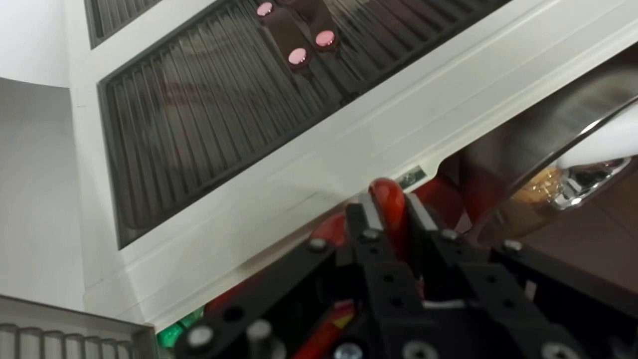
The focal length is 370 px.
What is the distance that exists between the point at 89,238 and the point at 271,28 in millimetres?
224

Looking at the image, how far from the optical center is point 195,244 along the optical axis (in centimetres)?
24.1

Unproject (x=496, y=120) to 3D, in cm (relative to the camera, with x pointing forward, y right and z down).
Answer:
(21.2, 10.2, -3.5)

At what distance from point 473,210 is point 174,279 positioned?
0.208 m

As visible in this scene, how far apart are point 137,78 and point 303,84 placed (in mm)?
191

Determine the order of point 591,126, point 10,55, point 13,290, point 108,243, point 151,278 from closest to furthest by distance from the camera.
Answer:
point 591,126
point 151,278
point 108,243
point 10,55
point 13,290

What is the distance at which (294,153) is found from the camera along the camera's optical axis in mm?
245

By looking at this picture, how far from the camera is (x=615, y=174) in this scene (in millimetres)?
328

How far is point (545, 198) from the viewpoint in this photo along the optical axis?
0.292 meters

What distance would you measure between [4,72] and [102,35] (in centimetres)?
35.7

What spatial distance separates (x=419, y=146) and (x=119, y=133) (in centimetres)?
26.6

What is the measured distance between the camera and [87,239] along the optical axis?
0.278 metres

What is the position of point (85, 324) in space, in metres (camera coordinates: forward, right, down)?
(0.188, -0.121, 0.074)

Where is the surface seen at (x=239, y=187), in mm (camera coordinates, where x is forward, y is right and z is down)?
(248, -55, 5)

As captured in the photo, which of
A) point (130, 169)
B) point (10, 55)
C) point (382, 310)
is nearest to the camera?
point (382, 310)

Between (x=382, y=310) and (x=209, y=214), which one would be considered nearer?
(x=382, y=310)

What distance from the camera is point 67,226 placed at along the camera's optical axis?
2.568 ft

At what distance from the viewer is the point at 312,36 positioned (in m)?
0.291

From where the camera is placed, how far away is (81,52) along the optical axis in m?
0.416

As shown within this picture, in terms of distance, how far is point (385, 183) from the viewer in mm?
168

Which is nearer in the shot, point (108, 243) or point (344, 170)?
point (344, 170)

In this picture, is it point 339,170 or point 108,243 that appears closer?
point 339,170

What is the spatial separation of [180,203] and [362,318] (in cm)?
20.6
